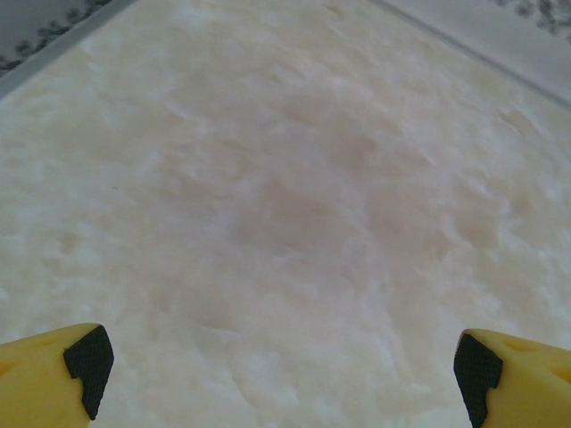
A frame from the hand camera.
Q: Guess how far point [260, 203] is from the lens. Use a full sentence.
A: In this image, the depth of point [260, 203] is roughly 9.9 inches.
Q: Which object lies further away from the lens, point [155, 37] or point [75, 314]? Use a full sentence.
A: Between point [155, 37] and point [75, 314], the one lying at greater depth is point [155, 37].
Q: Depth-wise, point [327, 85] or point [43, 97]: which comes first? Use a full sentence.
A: The nearer to the camera, of point [327, 85] and point [43, 97], is point [43, 97].
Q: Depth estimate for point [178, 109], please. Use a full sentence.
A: Point [178, 109] has a depth from the camera of 10.7 inches.
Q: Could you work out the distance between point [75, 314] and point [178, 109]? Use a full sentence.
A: Point [178, 109] lies at a distance from point [75, 314] of about 6.4 inches.
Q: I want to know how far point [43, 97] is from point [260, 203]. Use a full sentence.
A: Point [260, 203] lies at a distance from point [43, 97] of about 7.0 inches.
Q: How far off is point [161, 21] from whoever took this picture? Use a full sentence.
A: Seen from the camera, point [161, 21] lies at a depth of 12.1 inches.
